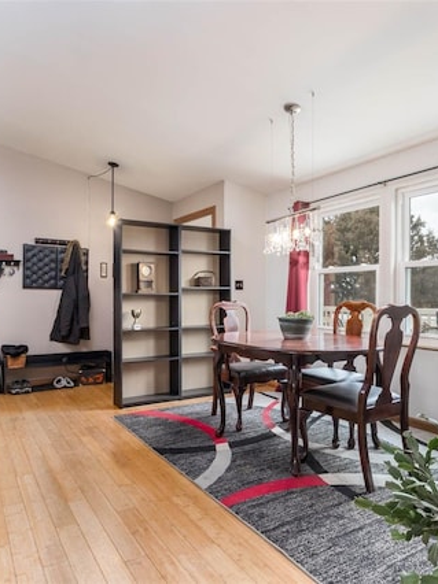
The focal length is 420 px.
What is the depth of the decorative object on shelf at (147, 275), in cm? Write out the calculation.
Edges: (146, 261), (146, 293)
Physical span ≈ 33.3 cm
Span in pixels = 293 − 261 = 32 px
Depth = focal length × physical span ÷ span in pixels = 420 × 33.3 ÷ 32 = 437.1 cm
